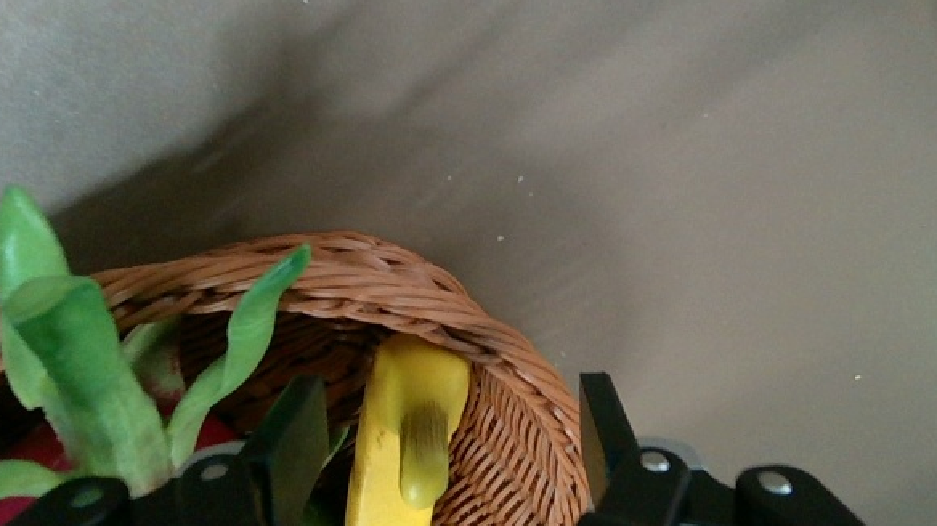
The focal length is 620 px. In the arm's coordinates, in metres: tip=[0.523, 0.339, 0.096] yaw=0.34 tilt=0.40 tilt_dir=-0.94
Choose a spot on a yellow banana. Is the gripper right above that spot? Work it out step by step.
Yellow banana: pixel (416, 393)
Going straight down, the gripper lands at: (443, 310)
Gap right in the image ≈ -0.010 m
Gap up in the image ≈ -0.023 m
Image right, in the arm's axes = (cos(yaw), sin(yaw)) = (cos(0.34), sin(0.34)) = (0.943, 0.333)
Image up, in the arm's axes = (-sin(yaw), cos(yaw)) = (-0.333, 0.943)
Move = gap right * image right + gap up * image up = -0.010 * (0.943, 0.333) + (-0.023) * (-0.333, 0.943) = (-0.002, -0.025) m
Goal = tip + move = (0.523, 0.339) + (-0.002, -0.025) = (0.521, 0.314) m
Distance to move = sqrt((-0.002)^2 + (-0.025)^2) = 0.025 m
Lined up (within 0.02 m)? 0.025 >= 0.02, so no
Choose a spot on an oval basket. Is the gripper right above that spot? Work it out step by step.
Oval basket: pixel (515, 497)
Going straight down, the gripper lands at: (443, 310)
Gap right in the image ≈ 0.028 m
Gap up in the image ≈ -0.132 m
Image right, in the arm's axes = (cos(yaw), sin(yaw)) = (cos(0.34), sin(0.34)) = (0.943, 0.333)
Image up, in the arm's axes = (-sin(yaw), cos(yaw)) = (-0.333, 0.943)
Move = gap right * image right + gap up * image up = 0.028 * (0.943, 0.333) + (-0.132) * (-0.333, 0.943) = (0.070, -0.115) m
Goal = tip + move = (0.523, 0.339) + (0.070, -0.115) = (0.593, 0.224) m
Distance to move = sqrt(0.070^2 + (-0.115)^2) = 0.135 m
Lined up (within 0.02 m)? 0.135 >= 0.02, so no
